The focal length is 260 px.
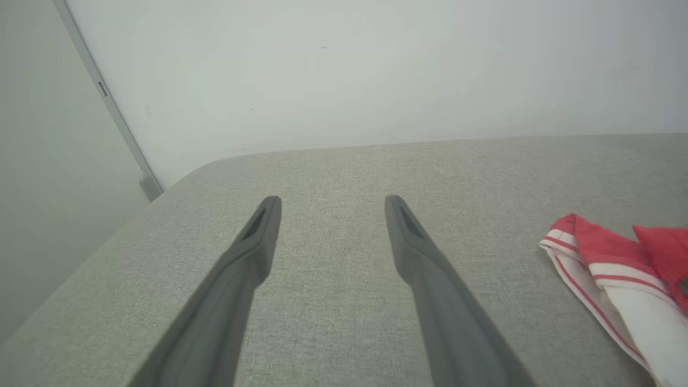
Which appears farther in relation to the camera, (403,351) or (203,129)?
(203,129)

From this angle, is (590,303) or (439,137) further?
(439,137)

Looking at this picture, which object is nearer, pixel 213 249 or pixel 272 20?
pixel 213 249

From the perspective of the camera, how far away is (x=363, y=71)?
23.78 inches

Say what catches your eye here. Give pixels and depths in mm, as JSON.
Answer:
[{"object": "garment", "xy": [608, 257], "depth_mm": 181}]

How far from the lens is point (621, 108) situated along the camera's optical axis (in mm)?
577

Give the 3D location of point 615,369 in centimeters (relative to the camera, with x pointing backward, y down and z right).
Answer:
(-15.4, 11.8, 17.2)

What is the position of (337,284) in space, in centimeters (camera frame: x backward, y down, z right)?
(-23.0, 8.8, -0.6)

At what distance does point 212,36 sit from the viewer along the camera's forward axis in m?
0.600

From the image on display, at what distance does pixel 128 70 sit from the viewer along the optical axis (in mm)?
667

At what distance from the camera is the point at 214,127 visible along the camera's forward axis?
0.728 m

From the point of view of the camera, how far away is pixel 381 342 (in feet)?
0.616

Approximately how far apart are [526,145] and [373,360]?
15.40 inches

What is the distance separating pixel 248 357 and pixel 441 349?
0.187 meters

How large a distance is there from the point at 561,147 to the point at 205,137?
817 millimetres

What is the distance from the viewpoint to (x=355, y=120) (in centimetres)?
66.7

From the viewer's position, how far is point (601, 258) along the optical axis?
7.14 inches

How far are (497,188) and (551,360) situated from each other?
18.7 centimetres
